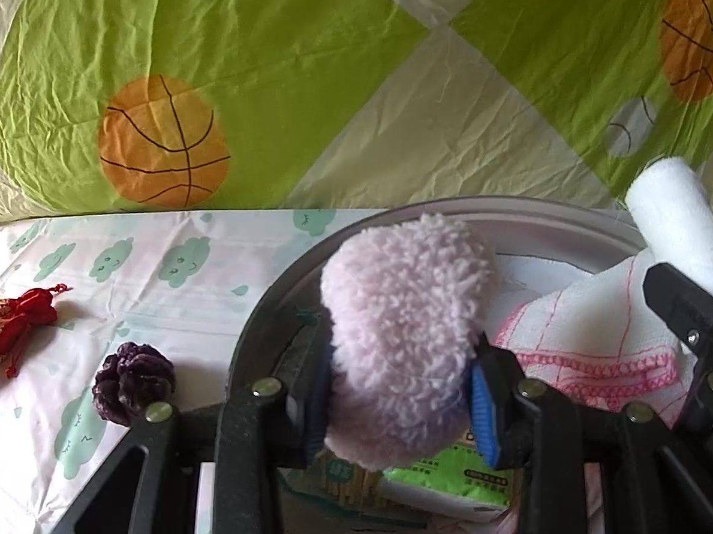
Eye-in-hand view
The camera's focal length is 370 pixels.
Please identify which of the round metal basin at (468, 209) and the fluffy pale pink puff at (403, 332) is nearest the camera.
The fluffy pale pink puff.

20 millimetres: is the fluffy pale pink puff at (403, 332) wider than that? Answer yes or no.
Yes.

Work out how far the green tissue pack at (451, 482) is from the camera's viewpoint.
10.9 centimetres.

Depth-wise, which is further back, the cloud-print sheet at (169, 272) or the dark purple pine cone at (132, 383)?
The cloud-print sheet.

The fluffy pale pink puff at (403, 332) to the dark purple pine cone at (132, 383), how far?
16.0 centimetres.

